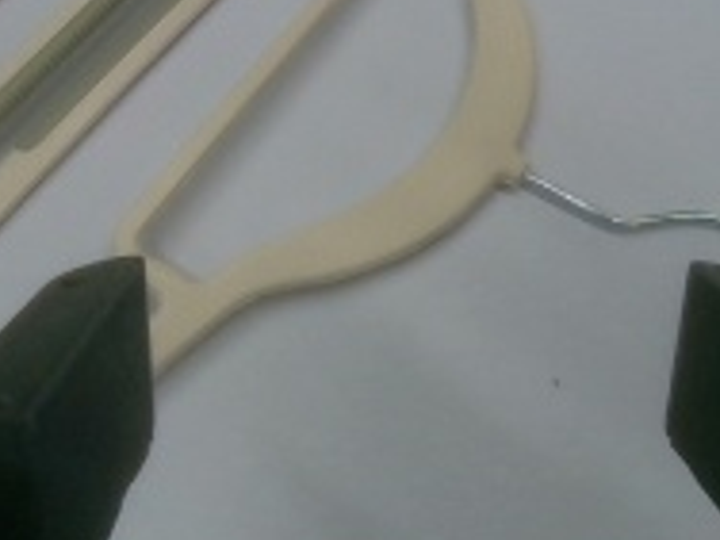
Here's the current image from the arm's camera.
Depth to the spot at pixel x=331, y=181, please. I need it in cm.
about 21.5 cm

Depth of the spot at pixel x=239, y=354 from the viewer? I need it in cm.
about 19.3 cm

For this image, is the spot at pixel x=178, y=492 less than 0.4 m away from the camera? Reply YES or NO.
YES

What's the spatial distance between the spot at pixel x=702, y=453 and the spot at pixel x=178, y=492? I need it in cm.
about 11.7 cm

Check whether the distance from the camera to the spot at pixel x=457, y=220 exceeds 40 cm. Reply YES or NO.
NO

